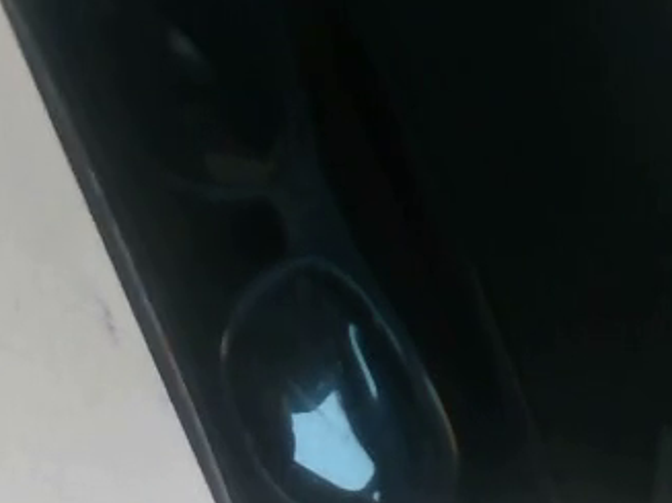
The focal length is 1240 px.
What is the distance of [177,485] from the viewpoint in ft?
0.891

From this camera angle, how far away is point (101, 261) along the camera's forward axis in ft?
0.870

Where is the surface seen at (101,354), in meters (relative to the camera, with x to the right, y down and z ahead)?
(-0.051, 0.022, 0.268)

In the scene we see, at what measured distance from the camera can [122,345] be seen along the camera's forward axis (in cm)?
26.8

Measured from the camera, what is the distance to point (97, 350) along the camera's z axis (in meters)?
0.268

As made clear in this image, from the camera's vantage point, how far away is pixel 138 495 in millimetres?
270

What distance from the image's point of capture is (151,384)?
0.269 m

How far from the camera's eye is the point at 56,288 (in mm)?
266

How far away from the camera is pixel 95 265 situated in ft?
0.873

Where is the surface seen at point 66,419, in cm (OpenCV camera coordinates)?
(-5.8, 3.6, 26.7)

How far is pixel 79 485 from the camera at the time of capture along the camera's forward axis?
0.879ft
